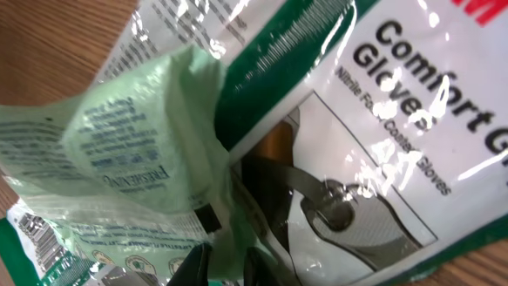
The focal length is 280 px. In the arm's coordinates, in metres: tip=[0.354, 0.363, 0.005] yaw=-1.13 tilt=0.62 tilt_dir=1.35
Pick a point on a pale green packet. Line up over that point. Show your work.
Pale green packet: pixel (110, 156)
Where the gripper would land: (225, 260)
Offset right in the image ≈ -0.019 m
Offset up in the image ≈ 0.035 m
Image right, in the arm's axes = (cos(yaw), sin(yaw)) = (cos(-1.13), sin(-1.13)) = (0.427, -0.904)
Image up, in the arm's axes = (-sin(yaw), cos(yaw)) = (0.904, 0.427)
Move = offset right × image right + offset up × image up = -0.019 × (0.427, -0.904) + 0.035 × (0.904, 0.427) = (0.024, 0.032) m
Goal = tip + move = (0.354, 0.363) + (0.024, 0.032) = (0.378, 0.395) m
Distance to move = √(0.024² + 0.032²) = 0.040 m
Lined up before the move (within 0.02 m)? 0.040 ≥ 0.02, so no
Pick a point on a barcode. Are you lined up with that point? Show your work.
Barcode: pixel (34, 227)
Where the gripper would land: (225, 260)
Offset right in the image ≈ -0.134 m
Offset up in the image ≈ -0.013 m (measured in the arm's xy plane; from this camera angle, the point appears above the landing spot)
Image right, in the arm's axes = (cos(yaw), sin(yaw)) = (cos(-1.13), sin(-1.13)) = (0.427, -0.904)
Image up, in the arm's axes = (-sin(yaw), cos(yaw)) = (0.904, 0.427)
Move = offset right × image right + offset up × image up = -0.134 × (0.427, -0.904) + (-0.013) × (0.904, 0.427) = (-0.069, 0.116) m
Goal = tip + move = (0.354, 0.363) + (-0.069, 0.116) = (0.285, 0.479) m
Distance to move = √((-0.069)² + 0.116²) = 0.135 m
Lined up (within 0.02 m)? 0.135 ≥ 0.02, so no
